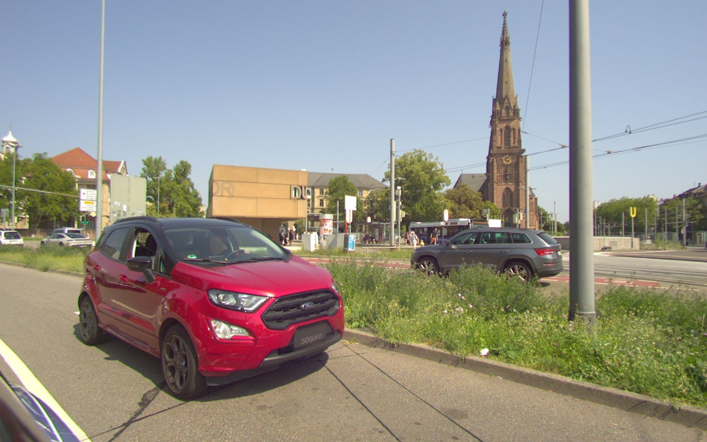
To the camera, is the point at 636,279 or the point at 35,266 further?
the point at 35,266

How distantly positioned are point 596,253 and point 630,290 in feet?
4.00

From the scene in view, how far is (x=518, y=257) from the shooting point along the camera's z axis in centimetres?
1091

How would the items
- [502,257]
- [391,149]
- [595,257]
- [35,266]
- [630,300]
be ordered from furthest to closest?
[391,149], [35,266], [502,257], [630,300], [595,257]

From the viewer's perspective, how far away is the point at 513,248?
36.0 feet

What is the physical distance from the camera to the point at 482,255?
37.8 ft

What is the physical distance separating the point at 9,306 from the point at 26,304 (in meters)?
0.31

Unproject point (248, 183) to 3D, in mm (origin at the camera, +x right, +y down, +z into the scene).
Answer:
(-10186, -3467, 37407)

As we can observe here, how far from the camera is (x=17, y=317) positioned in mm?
6639

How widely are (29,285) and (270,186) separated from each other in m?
28.0

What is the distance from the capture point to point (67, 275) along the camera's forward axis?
41.6 feet

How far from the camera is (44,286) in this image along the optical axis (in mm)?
10573

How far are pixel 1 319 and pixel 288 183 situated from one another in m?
32.8

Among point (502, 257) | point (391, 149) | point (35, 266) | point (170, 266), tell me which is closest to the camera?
point (170, 266)

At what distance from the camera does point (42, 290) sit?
31.6 ft

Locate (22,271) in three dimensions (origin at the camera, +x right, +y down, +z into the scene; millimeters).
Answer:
(-12505, 1871, 14635)

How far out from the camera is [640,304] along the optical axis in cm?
575

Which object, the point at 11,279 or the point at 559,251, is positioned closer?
the point at 559,251

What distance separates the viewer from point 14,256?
18.2 m

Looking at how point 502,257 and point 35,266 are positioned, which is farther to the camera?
point 35,266

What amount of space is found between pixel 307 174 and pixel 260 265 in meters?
36.4

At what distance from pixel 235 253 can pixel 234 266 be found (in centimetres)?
119

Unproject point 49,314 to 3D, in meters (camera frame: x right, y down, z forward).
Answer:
(-5.35, 1.60, 6.82)
